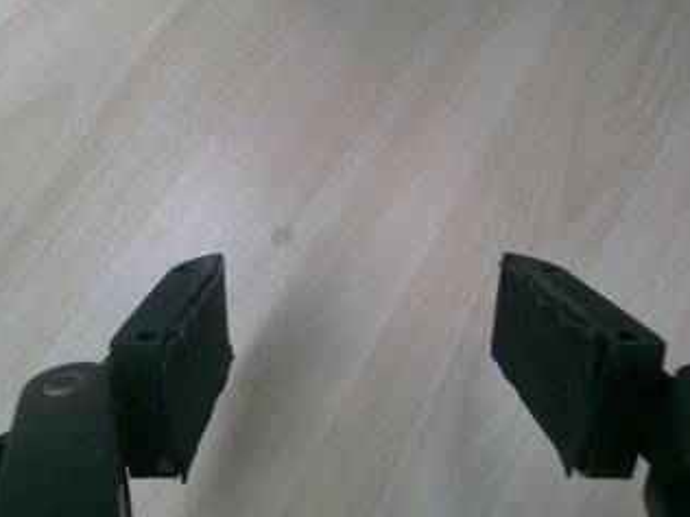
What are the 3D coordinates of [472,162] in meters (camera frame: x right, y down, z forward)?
(0.045, -0.034, 0.170)

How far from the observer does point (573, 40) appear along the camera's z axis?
0.627 ft

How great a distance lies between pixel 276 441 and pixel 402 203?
86mm

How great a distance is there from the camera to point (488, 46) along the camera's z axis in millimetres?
184

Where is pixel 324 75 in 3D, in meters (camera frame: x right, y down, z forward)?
(-0.008, -0.066, 0.169)

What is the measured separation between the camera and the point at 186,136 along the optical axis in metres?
0.155

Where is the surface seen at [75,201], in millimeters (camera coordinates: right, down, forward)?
(-85, -18, 144)

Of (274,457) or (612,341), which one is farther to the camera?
(274,457)

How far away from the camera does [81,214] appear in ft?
0.470

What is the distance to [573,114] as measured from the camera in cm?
18.2

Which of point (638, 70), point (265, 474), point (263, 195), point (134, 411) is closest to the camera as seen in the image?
point (134, 411)

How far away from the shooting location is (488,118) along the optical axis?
0.176 metres

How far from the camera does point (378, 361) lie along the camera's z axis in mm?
147

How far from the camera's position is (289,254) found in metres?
0.151

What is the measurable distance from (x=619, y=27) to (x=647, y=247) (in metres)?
0.093

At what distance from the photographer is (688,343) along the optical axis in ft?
0.542

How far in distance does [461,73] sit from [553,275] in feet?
0.376

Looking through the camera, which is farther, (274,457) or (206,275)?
(274,457)

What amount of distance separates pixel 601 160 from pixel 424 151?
67 mm

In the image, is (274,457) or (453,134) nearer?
(274,457)

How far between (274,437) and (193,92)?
116mm

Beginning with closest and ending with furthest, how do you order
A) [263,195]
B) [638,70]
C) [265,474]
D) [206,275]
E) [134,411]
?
[134,411], [206,275], [265,474], [263,195], [638,70]

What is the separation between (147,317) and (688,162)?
19.9cm
